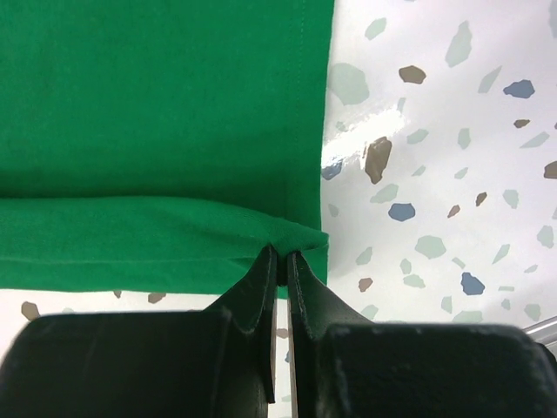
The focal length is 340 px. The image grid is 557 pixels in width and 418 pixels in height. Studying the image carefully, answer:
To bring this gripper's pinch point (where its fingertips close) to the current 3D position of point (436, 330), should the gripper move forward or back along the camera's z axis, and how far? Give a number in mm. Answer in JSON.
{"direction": "back", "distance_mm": 117}

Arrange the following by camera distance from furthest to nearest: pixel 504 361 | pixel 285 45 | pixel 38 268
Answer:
pixel 38 268
pixel 285 45
pixel 504 361

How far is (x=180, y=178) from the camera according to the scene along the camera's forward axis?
187mm

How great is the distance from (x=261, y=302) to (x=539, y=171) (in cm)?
19.0

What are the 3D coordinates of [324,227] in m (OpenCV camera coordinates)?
(0.023, 0.008, 0.204)

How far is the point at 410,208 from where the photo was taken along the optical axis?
0.200m

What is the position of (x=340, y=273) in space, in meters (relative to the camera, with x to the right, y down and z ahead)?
(0.035, 0.037, 0.216)

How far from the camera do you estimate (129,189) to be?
189 millimetres

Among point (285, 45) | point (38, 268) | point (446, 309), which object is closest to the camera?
point (285, 45)

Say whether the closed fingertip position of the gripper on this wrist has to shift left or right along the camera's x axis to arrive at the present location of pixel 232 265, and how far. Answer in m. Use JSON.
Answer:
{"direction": "left", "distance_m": 0.030}

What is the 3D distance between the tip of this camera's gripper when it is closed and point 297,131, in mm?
69

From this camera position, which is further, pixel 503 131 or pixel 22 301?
pixel 22 301

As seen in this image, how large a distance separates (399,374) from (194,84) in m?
0.172

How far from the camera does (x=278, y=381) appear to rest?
25.1cm

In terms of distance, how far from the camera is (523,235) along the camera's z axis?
8.17 inches

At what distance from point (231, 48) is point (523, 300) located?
0.239 metres

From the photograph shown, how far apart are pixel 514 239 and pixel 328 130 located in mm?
135

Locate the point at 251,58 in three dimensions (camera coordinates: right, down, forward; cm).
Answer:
(-1.7, -7.7, 16.8)

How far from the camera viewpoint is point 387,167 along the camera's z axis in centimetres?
19.0

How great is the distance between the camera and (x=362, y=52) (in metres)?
0.168

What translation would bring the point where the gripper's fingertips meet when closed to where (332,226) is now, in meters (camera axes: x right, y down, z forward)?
(0.030, -0.011, 0.054)

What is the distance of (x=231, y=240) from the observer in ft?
0.595

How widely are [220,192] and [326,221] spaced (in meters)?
0.064

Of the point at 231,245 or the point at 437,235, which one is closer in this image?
the point at 231,245

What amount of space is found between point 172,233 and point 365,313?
13.4 centimetres

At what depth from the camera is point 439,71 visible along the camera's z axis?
0.563 feet

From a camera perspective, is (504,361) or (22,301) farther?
(22,301)
